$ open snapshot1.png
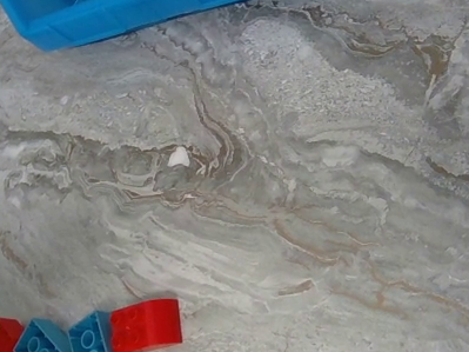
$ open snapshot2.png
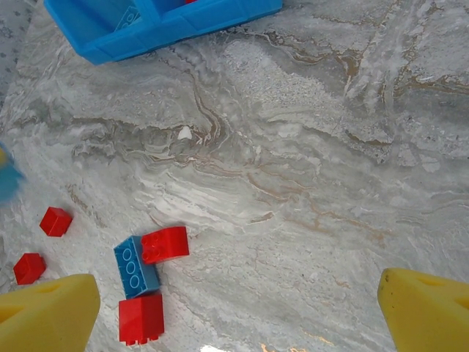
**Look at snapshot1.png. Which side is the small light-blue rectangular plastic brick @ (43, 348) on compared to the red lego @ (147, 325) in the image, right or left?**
Left.

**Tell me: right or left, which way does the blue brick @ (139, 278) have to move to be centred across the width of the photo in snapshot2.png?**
Right.

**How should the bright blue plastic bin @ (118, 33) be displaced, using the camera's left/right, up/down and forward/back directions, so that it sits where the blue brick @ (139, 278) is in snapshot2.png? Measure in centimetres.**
5.3 centimeters to the right, 29.8 centimeters down, 7.2 centimeters back.

